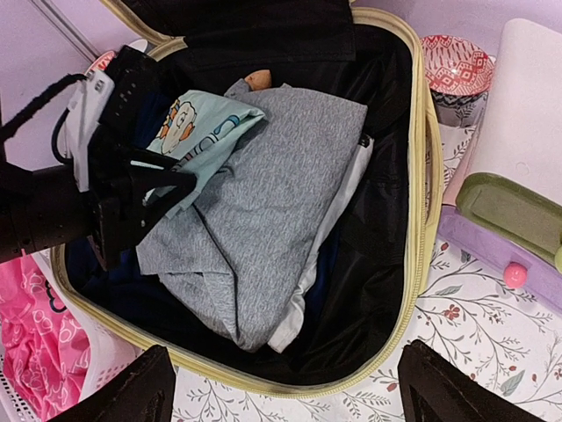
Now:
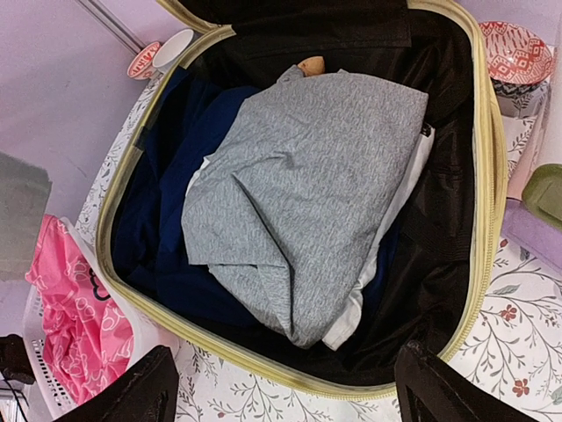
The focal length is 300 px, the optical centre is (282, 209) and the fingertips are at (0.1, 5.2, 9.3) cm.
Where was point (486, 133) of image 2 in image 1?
[421, 143]
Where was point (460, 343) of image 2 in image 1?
[395, 342]
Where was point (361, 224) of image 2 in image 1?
[297, 232]
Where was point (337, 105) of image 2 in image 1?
[277, 119]
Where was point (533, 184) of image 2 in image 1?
[465, 191]
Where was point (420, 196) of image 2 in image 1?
[359, 204]
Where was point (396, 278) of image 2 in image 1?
[338, 283]
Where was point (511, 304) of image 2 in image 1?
[454, 304]
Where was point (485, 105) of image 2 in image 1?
[420, 117]
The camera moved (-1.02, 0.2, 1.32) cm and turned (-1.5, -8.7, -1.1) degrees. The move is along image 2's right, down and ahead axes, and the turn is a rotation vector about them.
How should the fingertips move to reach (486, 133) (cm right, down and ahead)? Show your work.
Match in image 1: (421, 143)
Lens distortion: too large to triangulate
Depth ≈ 17.3 cm
Right of the camera ≈ 14.4 cm
Down from the camera ≈ -5.4 cm
From the fingertips = (right, down, depth) - fingertips = (14.4, -5.4, 17.3) - (0.1, 5.2, 9.3) = (14.3, -10.6, 8.0) cm
Between the fingers? no
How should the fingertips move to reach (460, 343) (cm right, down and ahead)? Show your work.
Match in image 1: (395, 342)
Lens distortion: too large to triangulate
Depth ≈ 13.8 cm
Right of the camera ≈ 10.1 cm
Down from the camera ≈ 7.6 cm
From the fingertips = (right, down, depth) - fingertips = (10.1, 7.6, 13.8) - (0.1, 5.2, 9.3) = (10.0, 2.4, 4.5) cm
Between the fingers? no
